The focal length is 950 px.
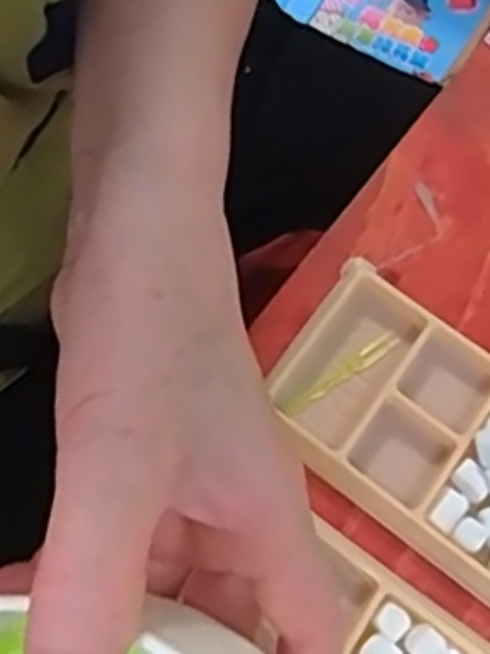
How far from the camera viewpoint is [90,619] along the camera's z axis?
0.207m

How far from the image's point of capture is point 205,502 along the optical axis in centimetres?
23.9

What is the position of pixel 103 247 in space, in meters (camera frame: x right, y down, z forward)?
(-0.036, -0.020, 0.241)

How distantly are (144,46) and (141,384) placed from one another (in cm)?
10.7

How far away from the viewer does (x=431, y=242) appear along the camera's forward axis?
0.393 metres

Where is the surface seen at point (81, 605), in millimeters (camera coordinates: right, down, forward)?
(-33, 55, 207)

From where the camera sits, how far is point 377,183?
0.402 metres

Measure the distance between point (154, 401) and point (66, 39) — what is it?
6.05 inches

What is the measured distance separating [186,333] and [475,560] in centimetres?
16.3

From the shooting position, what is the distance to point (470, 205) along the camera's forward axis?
1.298ft

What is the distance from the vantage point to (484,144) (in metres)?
0.405

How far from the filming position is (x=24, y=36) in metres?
0.304

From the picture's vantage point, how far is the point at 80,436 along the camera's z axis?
22.3cm

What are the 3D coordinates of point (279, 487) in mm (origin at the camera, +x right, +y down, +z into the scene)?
(9, 39, 244)

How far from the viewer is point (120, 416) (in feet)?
0.731

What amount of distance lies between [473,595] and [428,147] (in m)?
0.179
